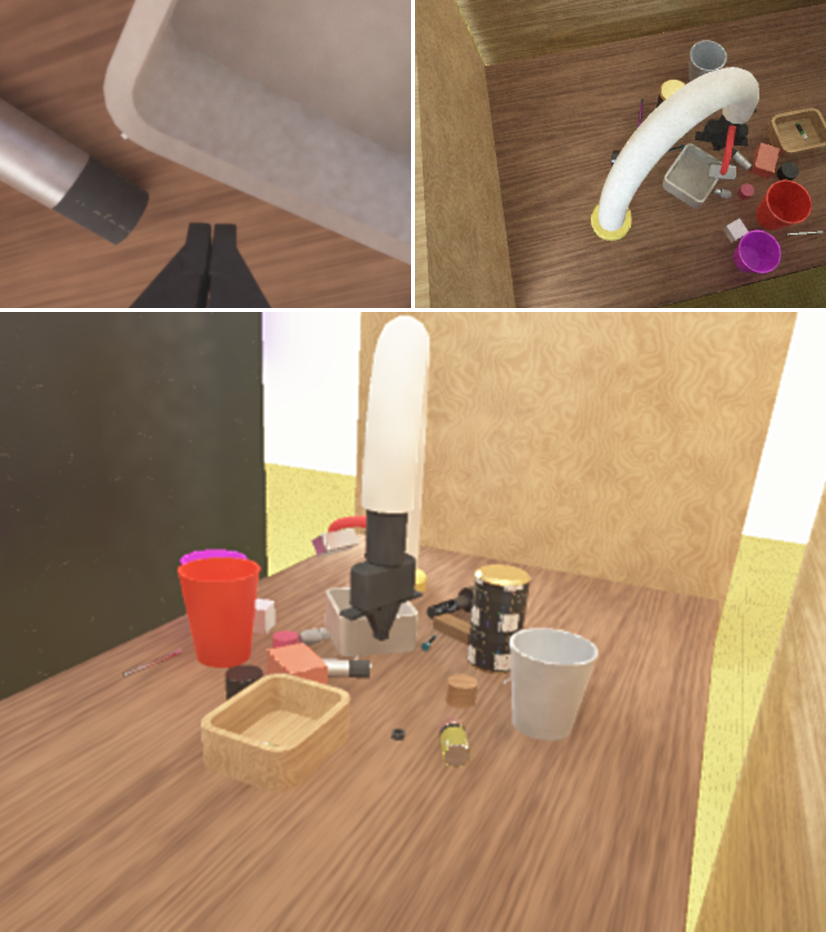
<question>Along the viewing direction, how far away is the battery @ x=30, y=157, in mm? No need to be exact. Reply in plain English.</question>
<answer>The distance between the camera and the battery @ x=30, y=157 comes out to 131 mm.</answer>
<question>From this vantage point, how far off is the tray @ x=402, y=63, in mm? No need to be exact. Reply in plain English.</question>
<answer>The z-distance from the camera to the tray @ x=402, y=63 is 118 mm.</answer>
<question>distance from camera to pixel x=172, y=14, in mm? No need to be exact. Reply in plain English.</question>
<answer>Looking through the camera, pixel x=172, y=14 is about 117 mm away.</answer>
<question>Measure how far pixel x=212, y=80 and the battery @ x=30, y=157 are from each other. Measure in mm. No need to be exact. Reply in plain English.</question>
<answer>Going straight from pixel x=212, y=80 to the battery @ x=30, y=157 covers 61 mm.</answer>
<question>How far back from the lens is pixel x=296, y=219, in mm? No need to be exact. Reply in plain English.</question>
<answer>Pixel x=296, y=219 appears at a camera distance of 161 mm.</answer>
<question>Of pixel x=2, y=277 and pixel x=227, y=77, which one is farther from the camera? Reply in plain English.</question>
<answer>As for pixel x=227, y=77 and pixel x=2, y=277, the farther away is pixel x=2, y=277.</answer>
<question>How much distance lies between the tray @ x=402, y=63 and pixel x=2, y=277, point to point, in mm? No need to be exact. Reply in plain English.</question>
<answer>From the tray @ x=402, y=63 to pixel x=2, y=277 it is 184 mm.</answer>
